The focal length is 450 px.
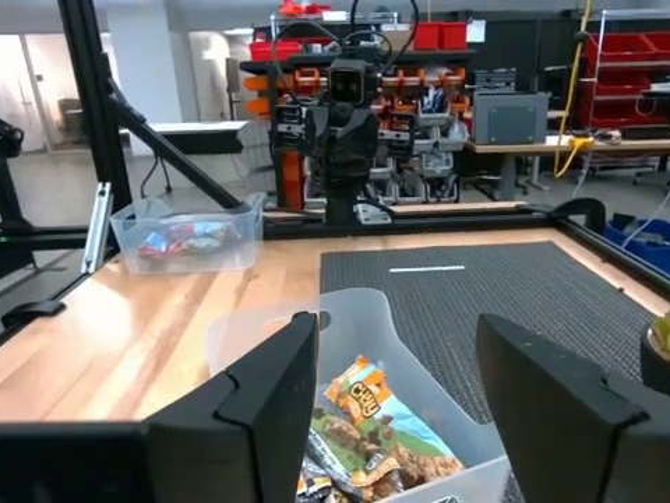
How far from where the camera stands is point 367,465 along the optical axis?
0.243 metres

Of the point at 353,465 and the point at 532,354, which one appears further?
the point at 353,465

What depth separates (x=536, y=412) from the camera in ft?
0.251

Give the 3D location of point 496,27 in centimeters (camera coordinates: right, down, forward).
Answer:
(160.2, -222.1, 436.7)

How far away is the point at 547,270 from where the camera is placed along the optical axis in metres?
0.584

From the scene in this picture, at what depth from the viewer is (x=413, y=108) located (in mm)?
2244

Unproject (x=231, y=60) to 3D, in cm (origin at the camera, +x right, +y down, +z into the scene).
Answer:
(-99.5, -183.3, 436.4)

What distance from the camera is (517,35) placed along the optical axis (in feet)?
14.387

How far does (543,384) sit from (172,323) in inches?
19.02

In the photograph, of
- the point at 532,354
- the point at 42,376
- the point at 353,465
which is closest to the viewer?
the point at 532,354

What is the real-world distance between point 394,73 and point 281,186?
0.882 m

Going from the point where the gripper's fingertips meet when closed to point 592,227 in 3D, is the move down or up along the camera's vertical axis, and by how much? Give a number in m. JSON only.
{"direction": "up", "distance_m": 0.061}

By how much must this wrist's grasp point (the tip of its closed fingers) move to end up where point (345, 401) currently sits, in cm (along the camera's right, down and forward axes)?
(-0.8, 8.1, 19.1)

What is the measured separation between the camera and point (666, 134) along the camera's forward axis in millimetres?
2361

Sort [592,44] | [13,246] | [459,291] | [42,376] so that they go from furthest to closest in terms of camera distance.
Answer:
[592,44] > [13,246] > [459,291] > [42,376]

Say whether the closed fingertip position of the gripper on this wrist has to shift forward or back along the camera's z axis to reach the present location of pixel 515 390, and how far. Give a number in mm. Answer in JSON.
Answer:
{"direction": "back", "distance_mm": 25}

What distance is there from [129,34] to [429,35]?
10.911 feet

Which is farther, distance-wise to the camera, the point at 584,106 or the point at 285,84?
the point at 584,106

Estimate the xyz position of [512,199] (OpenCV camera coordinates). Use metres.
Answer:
(1.096, -0.321, 2.711)

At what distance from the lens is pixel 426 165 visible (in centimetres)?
233.2

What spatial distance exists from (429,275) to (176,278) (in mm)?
342

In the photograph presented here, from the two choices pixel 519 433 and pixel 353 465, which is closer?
pixel 519 433

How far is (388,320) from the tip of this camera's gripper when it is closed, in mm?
245

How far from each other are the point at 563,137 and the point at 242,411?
2.645 m

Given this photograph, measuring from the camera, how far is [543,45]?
14.456 feet

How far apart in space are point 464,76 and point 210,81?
9.860ft

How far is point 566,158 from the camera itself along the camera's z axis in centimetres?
221.8
